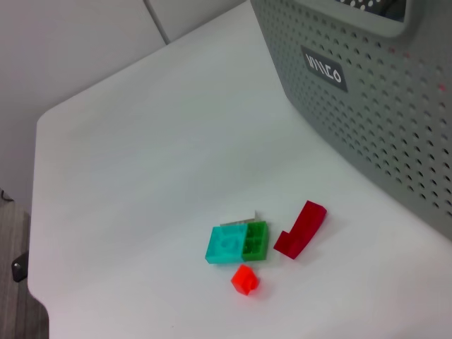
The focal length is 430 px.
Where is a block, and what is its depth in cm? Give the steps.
Pixel: (226, 244)
Opposite edges: (208, 245), (268, 239)
Size in the image = √((268 − 208)² + (245 − 239)²) = 60 px
True size ≈ 5.0 cm
Depth = focal length × true size ÷ size in the image = 430 × 5.0 ÷ 60 = 35.8 cm
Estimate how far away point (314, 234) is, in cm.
33.1
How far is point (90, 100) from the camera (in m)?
0.667
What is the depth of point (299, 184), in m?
0.373
